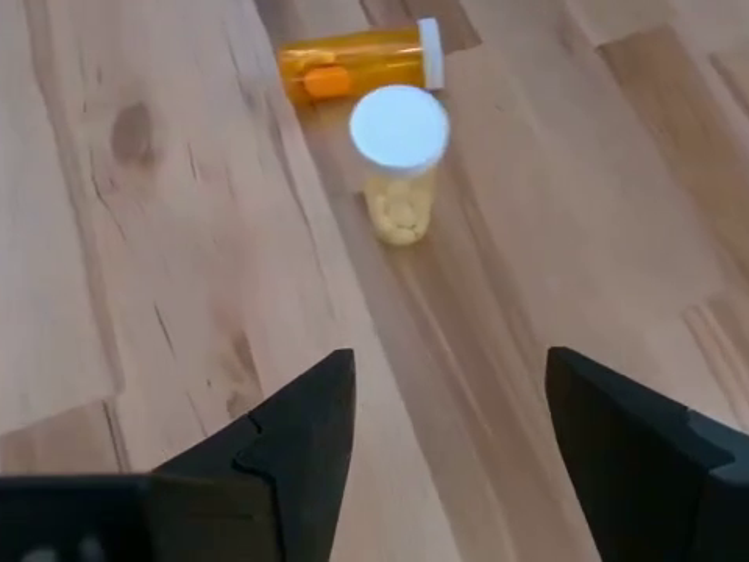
Question: hmm, the standing yellow bottle at pixel (398,184)... left of my hand or right?
Answer: Hmm, left.

Question: To have my jaws aim straight at the standing yellow bottle at pixel (398,184), which way in my camera view: up or down?
Answer: Move the hand up.

Question: Determine if the end effector, advanced 7 centimeters along its pointing direction, would still be short of the standing yellow bottle at pixel (398,184). Yes or no?
Answer: no

